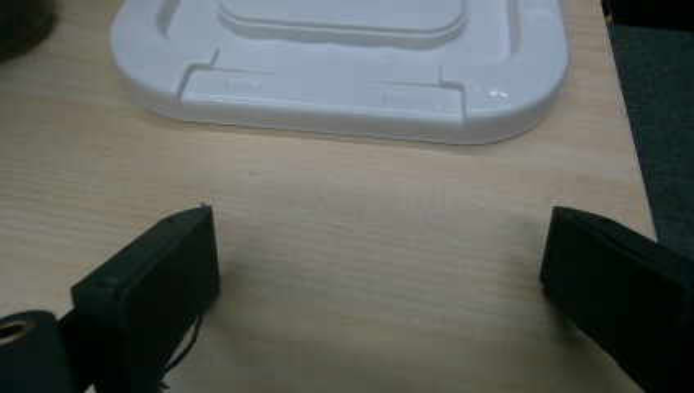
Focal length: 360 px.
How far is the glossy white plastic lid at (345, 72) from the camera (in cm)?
12.1
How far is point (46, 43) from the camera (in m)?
0.147
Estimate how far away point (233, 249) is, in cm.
10.5
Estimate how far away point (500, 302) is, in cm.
9.7
